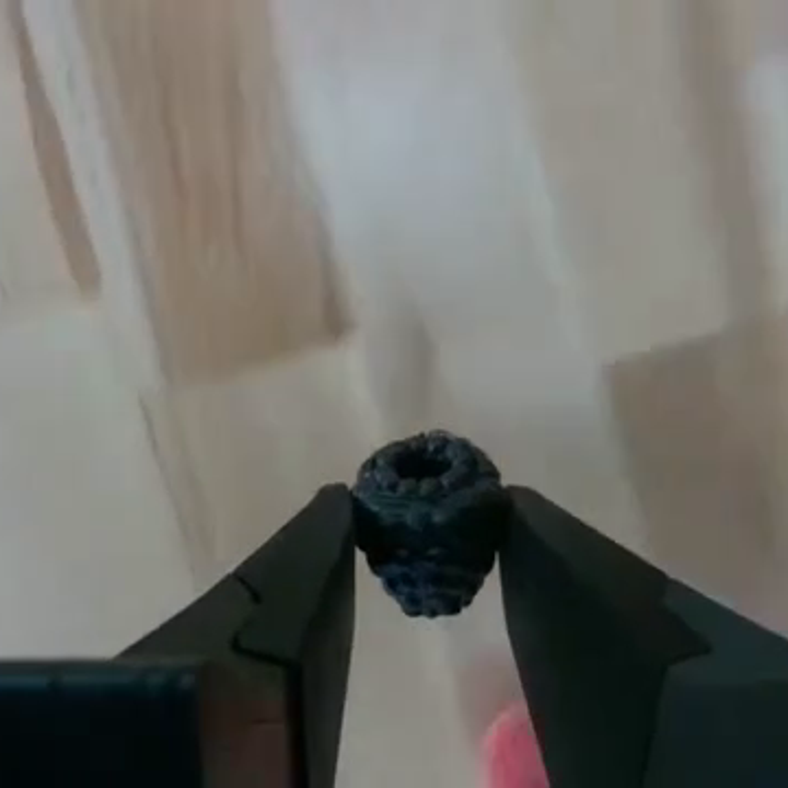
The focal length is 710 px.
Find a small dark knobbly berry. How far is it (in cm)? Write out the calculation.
Pixel: (427, 522)
Opposite edges: (395, 443), (472, 597)
Span in pixels = √((472 − 395)² + (597 − 443)²) = 172 px
Actual span ≈ 2.5 cm
Depth = focal length × actual span / span in pixels = 710 × 2.5 / 172 = 10.3 cm
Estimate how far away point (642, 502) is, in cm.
14.3
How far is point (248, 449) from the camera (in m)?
0.137
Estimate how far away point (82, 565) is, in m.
0.136
